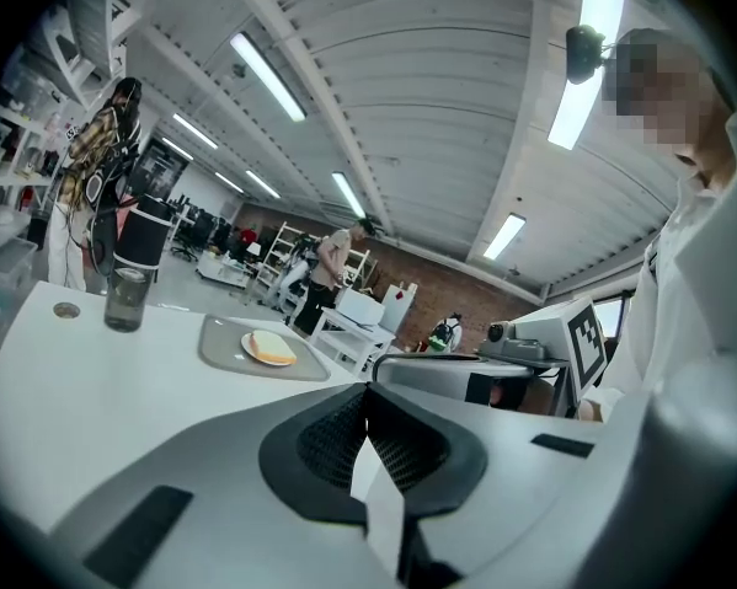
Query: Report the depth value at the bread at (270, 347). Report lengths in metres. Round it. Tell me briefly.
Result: Depth: 0.5 m.
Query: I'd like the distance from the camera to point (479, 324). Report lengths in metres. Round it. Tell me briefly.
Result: Around 3.6 m.
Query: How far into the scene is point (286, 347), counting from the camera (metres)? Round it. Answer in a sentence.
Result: It's 0.5 m away.
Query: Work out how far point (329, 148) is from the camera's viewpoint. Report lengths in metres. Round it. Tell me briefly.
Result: 2.5 m from the camera.
